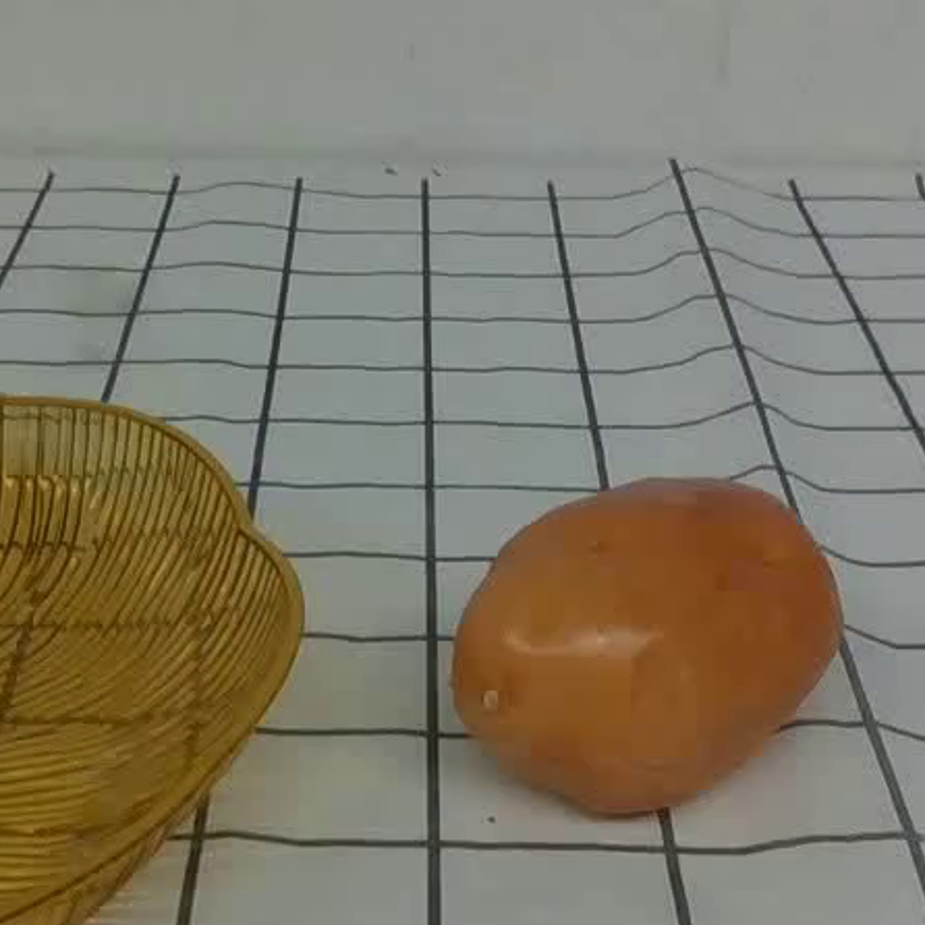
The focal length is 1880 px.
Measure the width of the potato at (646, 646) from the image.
From the image, the width of the potato at (646, 646) is estimated at 3.3 in.
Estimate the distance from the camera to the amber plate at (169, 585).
From where the picture was taken, the amber plate at (169, 585) is about 16.8 in away.
